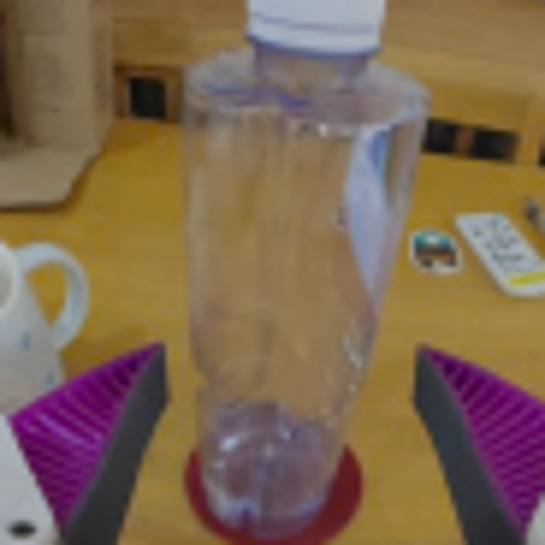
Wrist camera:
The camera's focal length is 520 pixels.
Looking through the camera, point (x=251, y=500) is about 20.1 cm away.
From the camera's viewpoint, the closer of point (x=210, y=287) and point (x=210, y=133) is point (x=210, y=133).
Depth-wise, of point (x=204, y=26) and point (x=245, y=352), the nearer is point (x=245, y=352).
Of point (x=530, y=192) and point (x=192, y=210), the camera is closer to point (x=192, y=210).
